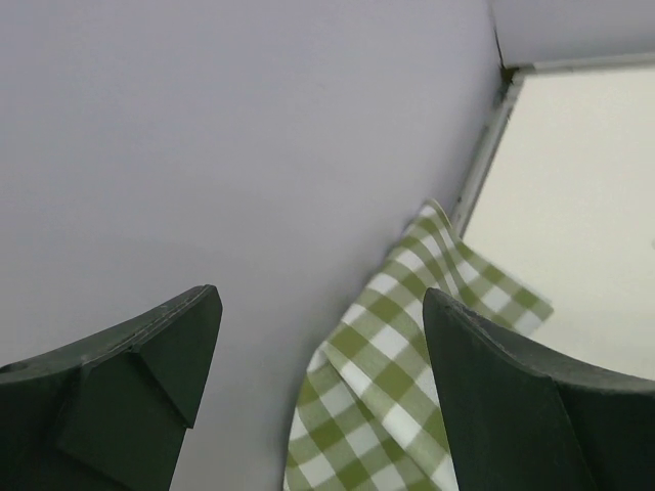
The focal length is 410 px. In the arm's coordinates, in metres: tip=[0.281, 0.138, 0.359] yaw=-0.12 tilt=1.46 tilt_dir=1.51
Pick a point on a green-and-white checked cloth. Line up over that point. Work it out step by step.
Green-and-white checked cloth: at (366, 429)
Where the gripper would land: (495, 427)
Error right in the image ~ -0.090 m
Error up in the image ~ -0.011 m
Image right, in the arm's axes = (cos(yaw), sin(yaw)) = (cos(-0.12), sin(-0.12)) = (0.993, -0.120)
Image up, in the arm's axes = (-sin(yaw), cos(yaw)) = (0.120, 0.993)
Move = error right * image right + error up * image up = -0.090 * (0.993, -0.120) + (-0.011) * (0.120, 0.993) = (-0.091, 0.000) m
Goal = tip + move = (0.281, 0.138) + (-0.091, 0.000) = (0.190, 0.138) m
Distance to move = sqrt((-0.091)**2 + 0.000**2) = 0.091 m
Lined up before the move (within 0.02 m)? 0.091 >= 0.02, so no
